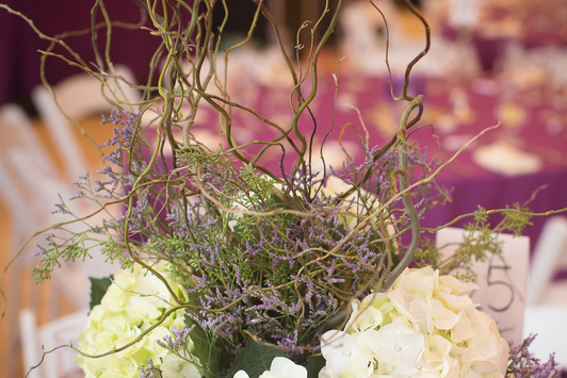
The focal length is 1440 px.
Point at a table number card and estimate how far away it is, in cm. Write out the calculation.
Location: (497, 280)
Opposite edges: (462, 229), (521, 340)
Size in pixels = √((521 − 462)² + (340 − 229)²) = 126 px
True size ≈ 11.6 cm
Distance from the camera = focal length × true size / size in pixels = 1440 × 11.6 / 126 = 132.6 cm
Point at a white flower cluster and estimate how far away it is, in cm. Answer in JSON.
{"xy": [418, 370], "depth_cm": 107.4}
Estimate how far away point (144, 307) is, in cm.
115.7
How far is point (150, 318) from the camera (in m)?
1.156
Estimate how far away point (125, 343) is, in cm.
116.2
